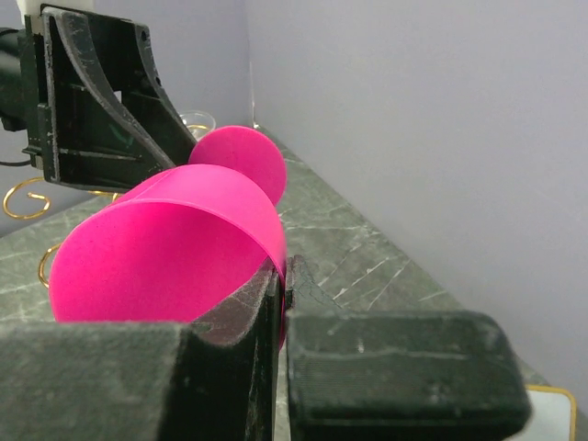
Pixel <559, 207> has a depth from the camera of 459 mm.
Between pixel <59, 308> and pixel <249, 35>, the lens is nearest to pixel <59, 308>.
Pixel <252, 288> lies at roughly 103 mm from the camera.
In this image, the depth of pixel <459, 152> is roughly 540 mm.
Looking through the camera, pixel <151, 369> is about 31 mm away.
